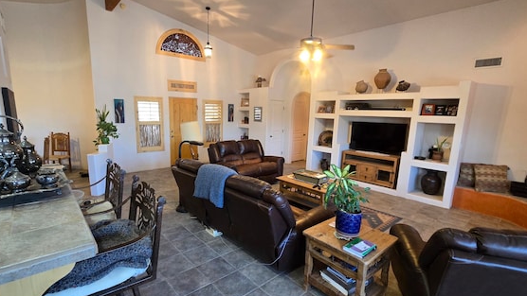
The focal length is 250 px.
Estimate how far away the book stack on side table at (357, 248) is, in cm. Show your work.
Endpoints: (342, 248), (376, 246)
Physical span ≈ 24.4 cm
Span in the image = √((376 - 342)² + (248 - 246)²) = 34 px
Depth = focal length · physical span / span in the image = 250 · 24.4 / 34 = 179.4 cm
